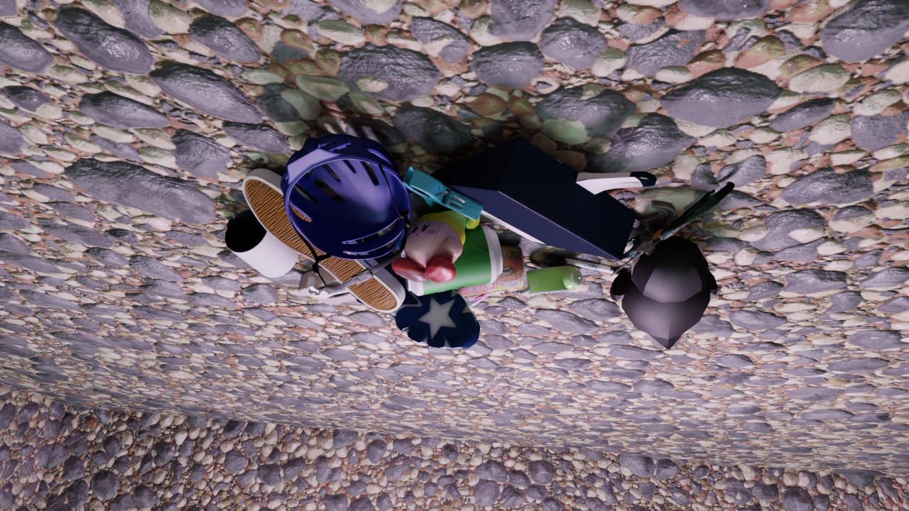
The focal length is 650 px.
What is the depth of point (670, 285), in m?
0.89
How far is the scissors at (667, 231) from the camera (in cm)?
87.5
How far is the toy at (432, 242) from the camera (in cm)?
89.6
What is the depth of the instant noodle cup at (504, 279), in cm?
106.0
